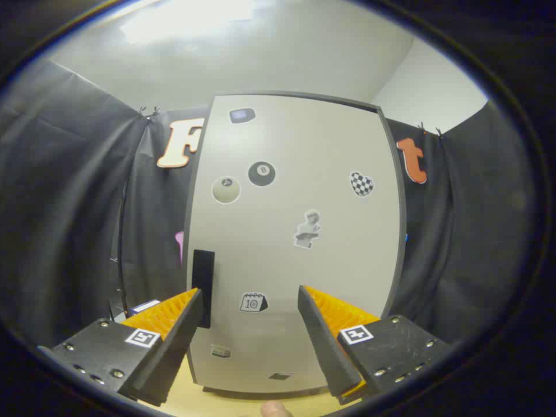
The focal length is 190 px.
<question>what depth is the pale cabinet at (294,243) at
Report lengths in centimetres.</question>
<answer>28.5 cm</answer>
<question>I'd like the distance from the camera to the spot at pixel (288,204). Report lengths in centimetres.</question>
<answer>29.8 cm</answer>
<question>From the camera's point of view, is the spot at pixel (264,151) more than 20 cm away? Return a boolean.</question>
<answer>True</answer>
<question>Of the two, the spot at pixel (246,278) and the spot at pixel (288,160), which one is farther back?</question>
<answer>The spot at pixel (288,160)</answer>
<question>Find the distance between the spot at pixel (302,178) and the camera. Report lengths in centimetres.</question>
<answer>30.9 cm</answer>
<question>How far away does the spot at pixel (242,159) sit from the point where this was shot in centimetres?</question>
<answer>31.2 cm</answer>
